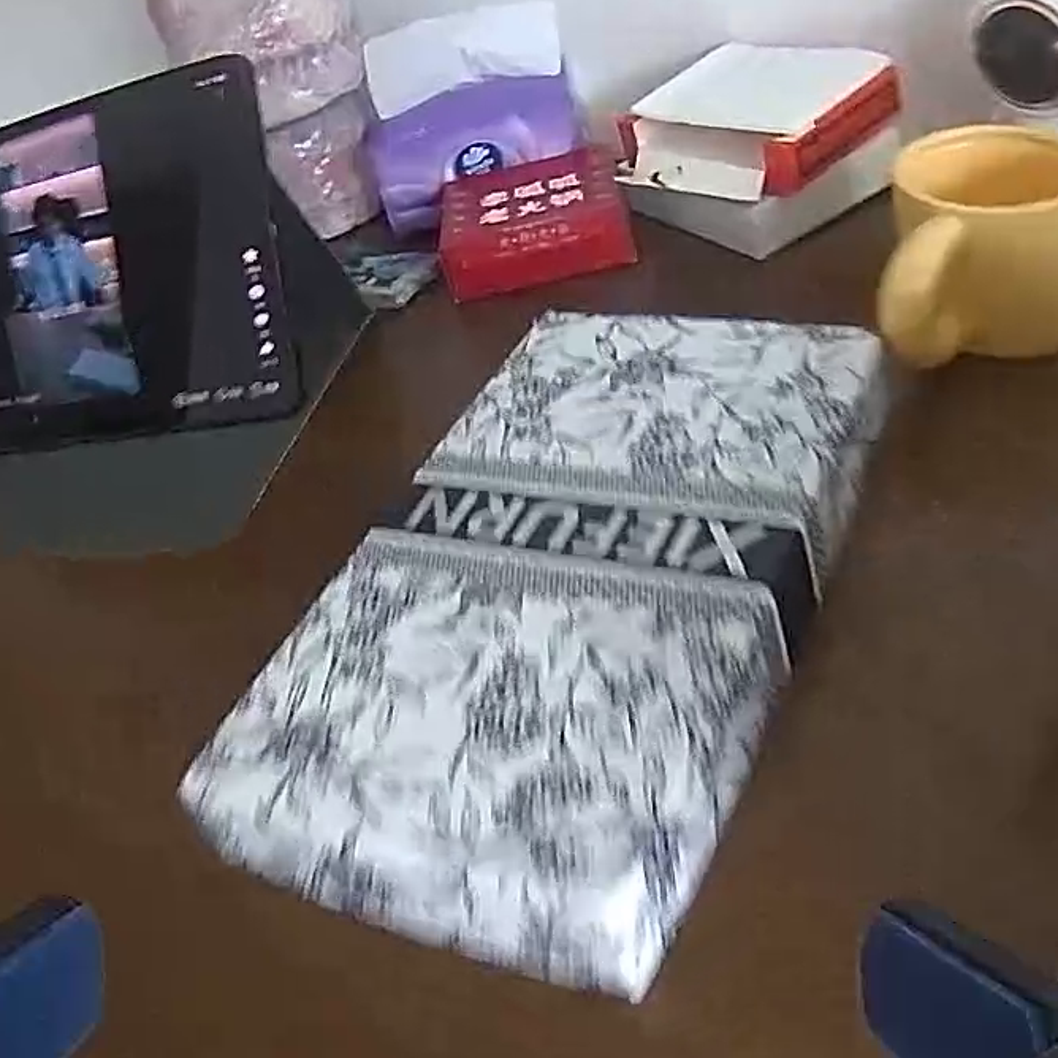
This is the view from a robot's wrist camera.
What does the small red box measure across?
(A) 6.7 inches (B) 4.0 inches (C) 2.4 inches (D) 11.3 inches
(B) 4.0 inches
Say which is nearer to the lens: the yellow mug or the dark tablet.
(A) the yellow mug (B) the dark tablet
(A) the yellow mug
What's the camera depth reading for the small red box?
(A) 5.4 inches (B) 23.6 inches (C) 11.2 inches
(B) 23.6 inches
